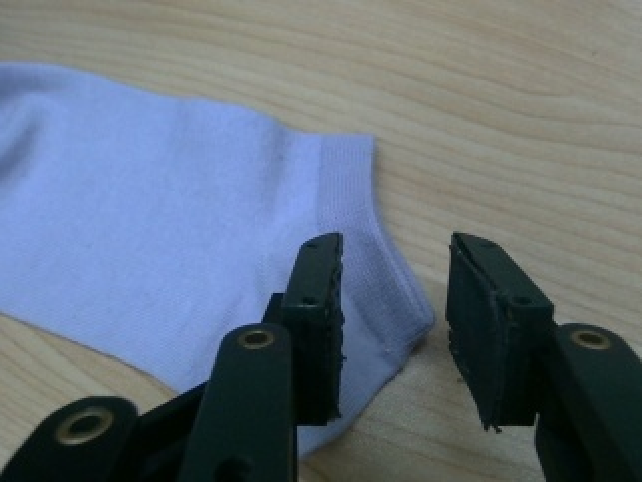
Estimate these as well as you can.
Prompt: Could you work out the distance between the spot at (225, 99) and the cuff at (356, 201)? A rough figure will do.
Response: In the real scene, the spot at (225, 99) and the cuff at (356, 201) are separated by 0.07 m, point to point.

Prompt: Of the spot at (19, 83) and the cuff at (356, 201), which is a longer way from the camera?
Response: Of the two, the spot at (19, 83) and the cuff at (356, 201), the farther is the spot at (19, 83).

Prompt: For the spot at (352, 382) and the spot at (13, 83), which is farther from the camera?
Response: Between the spot at (352, 382) and the spot at (13, 83), the more distant from the lens is the spot at (13, 83).

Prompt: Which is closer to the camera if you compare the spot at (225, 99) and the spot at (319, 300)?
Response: Between the spot at (225, 99) and the spot at (319, 300), the lens is nearest to the spot at (319, 300).

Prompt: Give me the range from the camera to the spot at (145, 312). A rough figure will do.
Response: The distance from the camera to the spot at (145, 312) is 0.12 m.

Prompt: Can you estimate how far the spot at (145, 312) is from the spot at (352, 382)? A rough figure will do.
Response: The estimated distance from the spot at (145, 312) to the spot at (352, 382) is 0.06 m.

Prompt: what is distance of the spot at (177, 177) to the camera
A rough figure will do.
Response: Looking through the camera, the spot at (177, 177) is about 0.14 m away.

